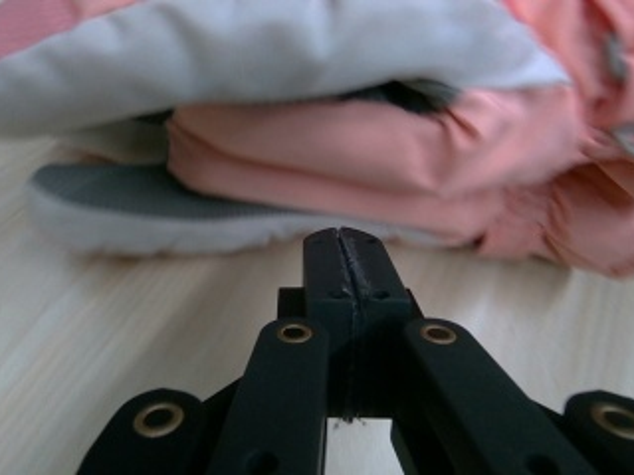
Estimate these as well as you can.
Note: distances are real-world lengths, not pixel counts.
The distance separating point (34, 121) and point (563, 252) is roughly 16 centimeters.
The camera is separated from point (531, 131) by 12 centimeters.
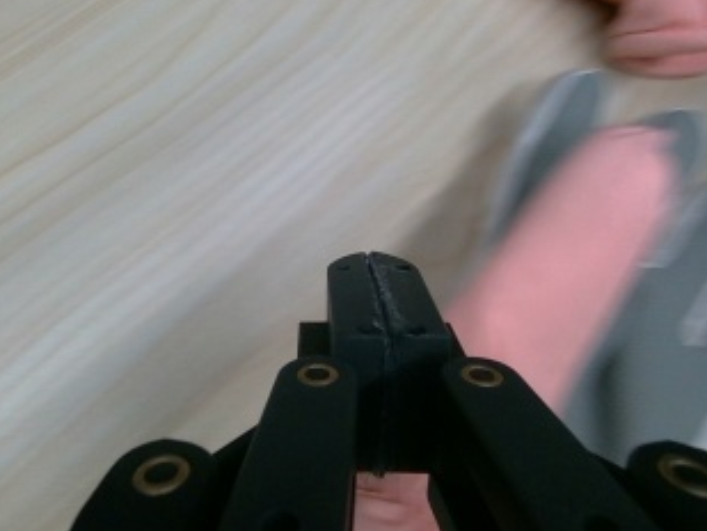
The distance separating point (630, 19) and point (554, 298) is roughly 12 centimeters.
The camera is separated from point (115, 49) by 19 centimeters.
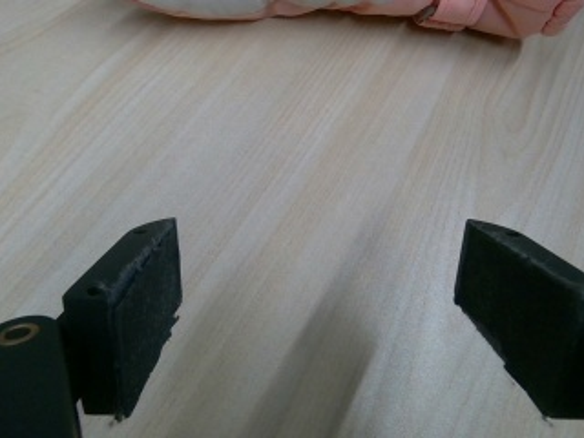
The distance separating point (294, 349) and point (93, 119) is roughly 11 centimeters.
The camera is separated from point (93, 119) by 15 centimeters.
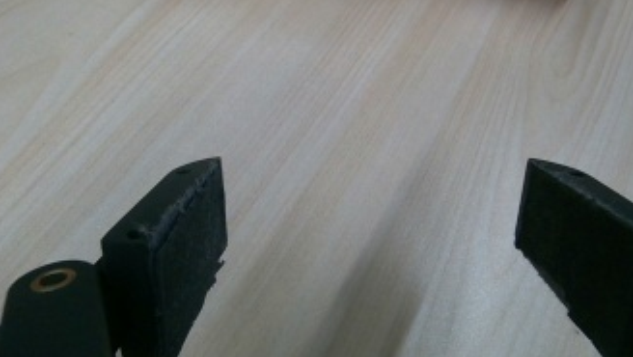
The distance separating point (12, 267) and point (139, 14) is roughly 10 centimeters.
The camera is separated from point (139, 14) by 16 centimeters.
